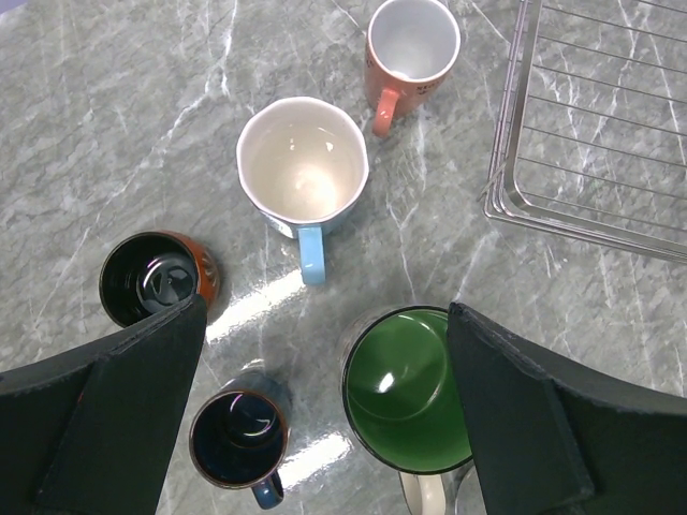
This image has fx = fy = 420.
The lateral shift required before the jaws line up with the small pinkish-orange mug located at (413, 34) is 2.3 in to the right.
The lateral move that lines the hand up with the dark blue cup located at (239, 428) is 3.0 in to the left.
For alignment with the light blue cup located at (302, 152), the direction of travel is left.
Moving straight along its axis, the tool tip reaches the level of the dark blue cup located at (239, 428) after 1.1 in.
